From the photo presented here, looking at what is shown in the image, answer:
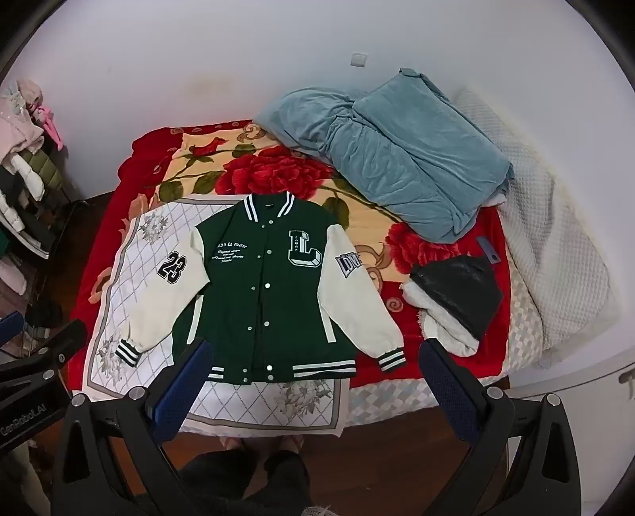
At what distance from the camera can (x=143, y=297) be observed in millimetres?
625

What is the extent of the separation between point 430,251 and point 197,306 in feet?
2.581

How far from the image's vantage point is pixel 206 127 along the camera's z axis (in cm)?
109.3

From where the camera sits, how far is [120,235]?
2.339ft

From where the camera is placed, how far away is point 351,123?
0.816 meters

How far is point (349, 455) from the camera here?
33.19 inches

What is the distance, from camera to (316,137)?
2.811 feet

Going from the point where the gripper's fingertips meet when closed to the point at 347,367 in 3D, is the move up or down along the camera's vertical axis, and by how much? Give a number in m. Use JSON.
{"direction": "down", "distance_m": 0.200}

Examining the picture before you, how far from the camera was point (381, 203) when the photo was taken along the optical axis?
87.3 cm

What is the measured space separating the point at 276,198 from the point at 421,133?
24.09 inches

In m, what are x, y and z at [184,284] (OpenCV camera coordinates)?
(-0.386, 0.044, 0.653)

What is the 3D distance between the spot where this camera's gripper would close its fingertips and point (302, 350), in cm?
49.2

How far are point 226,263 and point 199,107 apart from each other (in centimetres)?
98.6

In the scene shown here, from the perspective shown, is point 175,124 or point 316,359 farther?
point 175,124

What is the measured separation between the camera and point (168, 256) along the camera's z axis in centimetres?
70.2

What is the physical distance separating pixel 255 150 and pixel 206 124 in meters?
0.459

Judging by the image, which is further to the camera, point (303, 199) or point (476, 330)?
point (303, 199)

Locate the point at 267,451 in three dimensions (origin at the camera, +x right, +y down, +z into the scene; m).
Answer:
(-0.197, 0.745, 0.790)

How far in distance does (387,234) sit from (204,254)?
24.31 inches

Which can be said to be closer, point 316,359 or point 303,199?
point 316,359

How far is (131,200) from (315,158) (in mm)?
817

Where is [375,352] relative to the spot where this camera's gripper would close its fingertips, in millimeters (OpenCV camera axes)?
(150, 172, 456)

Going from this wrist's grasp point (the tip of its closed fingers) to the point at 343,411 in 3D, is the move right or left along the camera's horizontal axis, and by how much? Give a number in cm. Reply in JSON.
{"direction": "right", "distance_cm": 7.0}

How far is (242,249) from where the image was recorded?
28.84 inches

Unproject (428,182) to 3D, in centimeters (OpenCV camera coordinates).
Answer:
(41.5, -32.2, 79.6)
